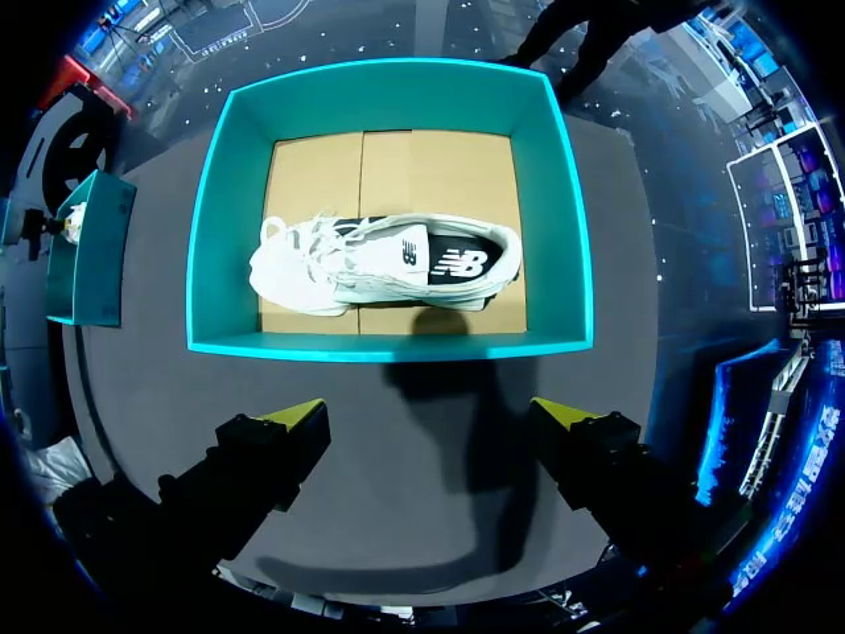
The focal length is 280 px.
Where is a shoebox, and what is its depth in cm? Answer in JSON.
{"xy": [379, 138], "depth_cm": 33.9}
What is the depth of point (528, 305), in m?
0.339
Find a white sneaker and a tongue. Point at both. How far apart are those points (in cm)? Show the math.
White sneaker: pixel (321, 264), depth ≈ 23.8 cm
Tongue: pixel (394, 251), depth ≈ 24.0 cm
Difference in the image plane ≈ 6.7 cm
Depth difference = 24.0 − 23.8 = 0.2 cm
Total distance = √(difference in the image plane² + depth difference²) = √(6.7² + 0.2²) = 6.7 cm
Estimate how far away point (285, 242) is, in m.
0.267
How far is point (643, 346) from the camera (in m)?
0.364
